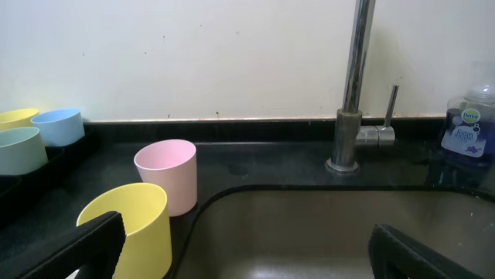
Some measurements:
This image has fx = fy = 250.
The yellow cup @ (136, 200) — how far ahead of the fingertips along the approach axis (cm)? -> Approximately 13.9 centimeters.
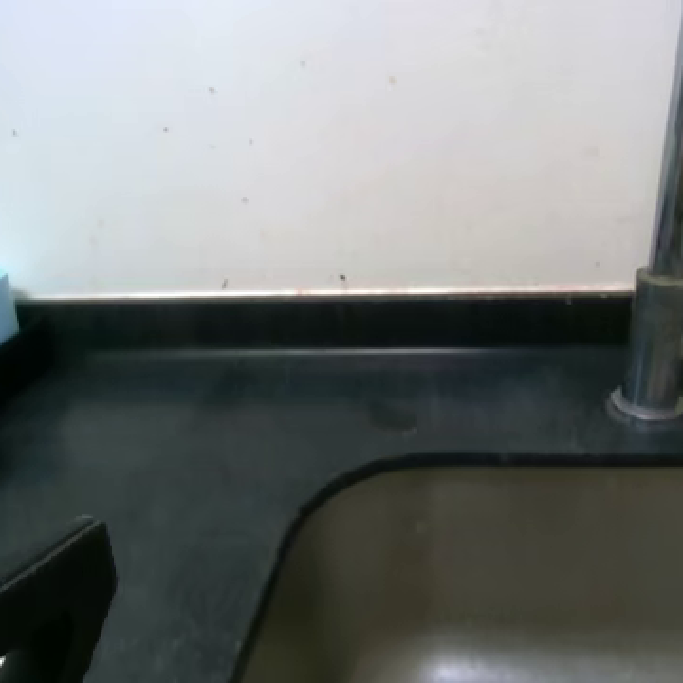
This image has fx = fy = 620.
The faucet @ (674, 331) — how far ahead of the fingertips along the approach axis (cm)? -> Approximately 28.8 centimeters.
